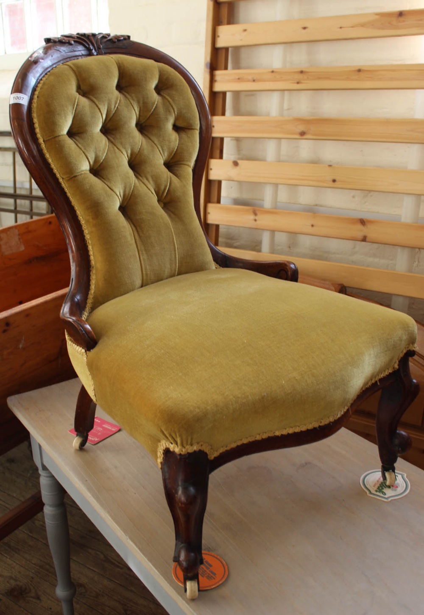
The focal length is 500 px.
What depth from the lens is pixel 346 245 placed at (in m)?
1.69

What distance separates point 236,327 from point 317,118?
3.36 ft

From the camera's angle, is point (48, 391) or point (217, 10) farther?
point (217, 10)

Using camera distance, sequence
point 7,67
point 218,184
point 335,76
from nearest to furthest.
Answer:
point 335,76, point 218,184, point 7,67

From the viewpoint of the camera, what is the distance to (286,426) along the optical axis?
0.70m

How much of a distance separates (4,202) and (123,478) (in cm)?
248

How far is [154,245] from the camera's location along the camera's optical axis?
100 cm

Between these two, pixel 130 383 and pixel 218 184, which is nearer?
pixel 130 383

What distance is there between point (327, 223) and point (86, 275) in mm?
888

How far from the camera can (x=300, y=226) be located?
1.58 m

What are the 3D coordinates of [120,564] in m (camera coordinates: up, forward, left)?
(-0.66, 1.27, 0.23)

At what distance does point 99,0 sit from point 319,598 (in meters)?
2.71

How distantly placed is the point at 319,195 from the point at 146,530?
126cm

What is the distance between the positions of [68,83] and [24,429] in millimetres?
843

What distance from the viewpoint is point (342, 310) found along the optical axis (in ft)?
2.65

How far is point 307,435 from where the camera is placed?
730 millimetres

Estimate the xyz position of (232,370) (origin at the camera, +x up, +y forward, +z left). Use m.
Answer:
(-0.08, 0.65, -0.03)

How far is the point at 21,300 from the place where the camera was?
1704mm

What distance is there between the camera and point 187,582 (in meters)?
0.66

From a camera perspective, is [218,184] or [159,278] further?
[218,184]

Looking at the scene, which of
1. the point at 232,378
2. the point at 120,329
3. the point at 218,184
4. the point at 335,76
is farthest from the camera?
the point at 218,184

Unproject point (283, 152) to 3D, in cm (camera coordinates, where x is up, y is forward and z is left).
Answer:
(53, 171, -25)

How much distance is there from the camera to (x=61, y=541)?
1.01 metres
